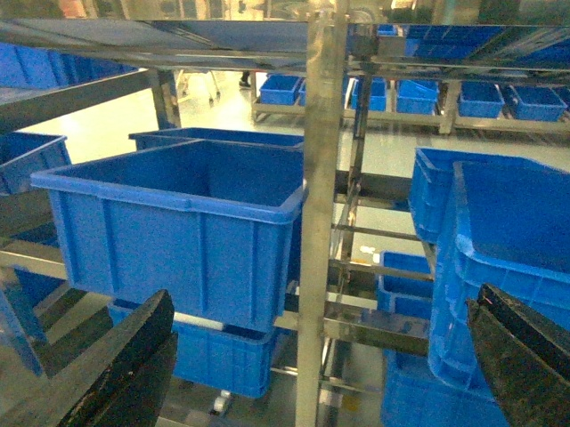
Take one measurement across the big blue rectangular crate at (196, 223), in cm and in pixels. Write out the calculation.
Real size ≈ 32.5 cm
Endpoints: (50, 196), (291, 242)
Size in the image = √((291 − 50)² + (242 − 196)²) = 245 px
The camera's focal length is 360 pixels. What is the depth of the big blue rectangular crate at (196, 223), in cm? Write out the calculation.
Distance from the camera = focal length × real size / size in the image = 360 × 32.5 / 245 = 47.8 cm
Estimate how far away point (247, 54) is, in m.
0.66
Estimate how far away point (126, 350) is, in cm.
7.7
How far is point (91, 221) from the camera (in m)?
0.47
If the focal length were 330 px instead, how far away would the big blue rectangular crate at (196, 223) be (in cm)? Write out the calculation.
Distance from the camera = focal length × real size / size in the image = 330 × 32.5 / 245 = 43.8 cm
